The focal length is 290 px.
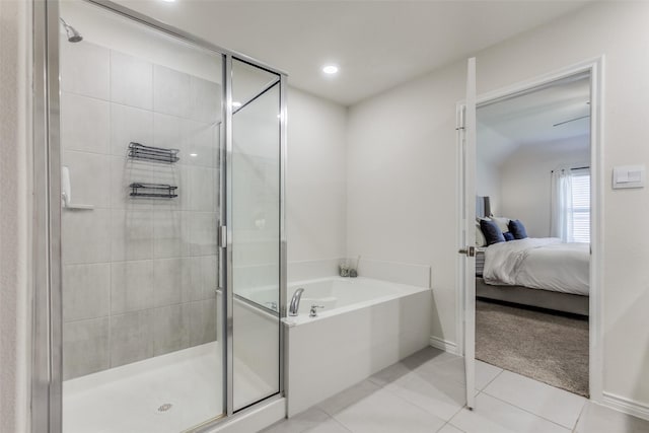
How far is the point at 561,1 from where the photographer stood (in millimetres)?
1773

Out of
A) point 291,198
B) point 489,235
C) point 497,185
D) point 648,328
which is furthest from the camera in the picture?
point 497,185

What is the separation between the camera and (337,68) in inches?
101

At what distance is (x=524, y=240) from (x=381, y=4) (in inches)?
160

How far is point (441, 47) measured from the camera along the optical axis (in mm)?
2250

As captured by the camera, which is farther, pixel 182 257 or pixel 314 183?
pixel 314 183

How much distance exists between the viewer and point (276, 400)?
1646 millimetres

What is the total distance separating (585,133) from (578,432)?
5.46 metres

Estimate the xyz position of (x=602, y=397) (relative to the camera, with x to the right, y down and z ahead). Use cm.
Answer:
(164, 107, 174)

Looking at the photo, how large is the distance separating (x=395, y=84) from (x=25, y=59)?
2.81m

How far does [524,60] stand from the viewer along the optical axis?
2.07 metres

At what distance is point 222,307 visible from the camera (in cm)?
167

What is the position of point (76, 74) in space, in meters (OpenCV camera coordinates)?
(-1.55, -0.89, 1.83)

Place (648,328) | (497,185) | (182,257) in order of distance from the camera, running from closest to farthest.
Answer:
1. (648,328)
2. (182,257)
3. (497,185)

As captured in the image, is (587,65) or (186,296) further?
(186,296)

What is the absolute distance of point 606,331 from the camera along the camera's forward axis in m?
1.73

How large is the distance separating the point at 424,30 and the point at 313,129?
137 centimetres

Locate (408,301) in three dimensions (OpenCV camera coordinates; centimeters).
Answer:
(68, 69, 239)

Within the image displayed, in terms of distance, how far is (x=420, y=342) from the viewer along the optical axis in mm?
2514

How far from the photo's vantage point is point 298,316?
185 cm

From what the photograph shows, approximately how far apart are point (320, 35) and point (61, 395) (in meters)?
2.39

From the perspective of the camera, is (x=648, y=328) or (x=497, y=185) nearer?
(x=648, y=328)

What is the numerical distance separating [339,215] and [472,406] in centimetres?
209
